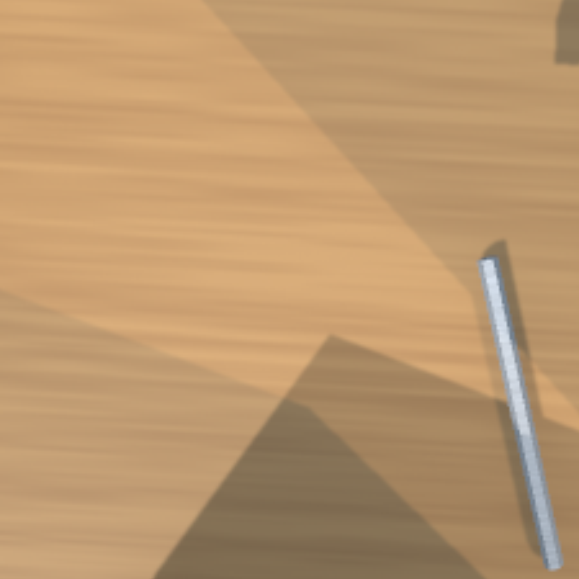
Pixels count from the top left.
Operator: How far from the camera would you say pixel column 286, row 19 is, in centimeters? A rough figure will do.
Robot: 15cm
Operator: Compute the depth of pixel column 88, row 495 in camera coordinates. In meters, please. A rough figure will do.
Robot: 0.17m
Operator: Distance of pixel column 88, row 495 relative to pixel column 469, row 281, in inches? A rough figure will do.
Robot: 3in
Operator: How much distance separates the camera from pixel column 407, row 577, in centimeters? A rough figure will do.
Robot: 16cm
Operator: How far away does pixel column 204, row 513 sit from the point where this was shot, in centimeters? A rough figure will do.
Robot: 17cm
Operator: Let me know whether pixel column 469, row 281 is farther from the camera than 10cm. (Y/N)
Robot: Y
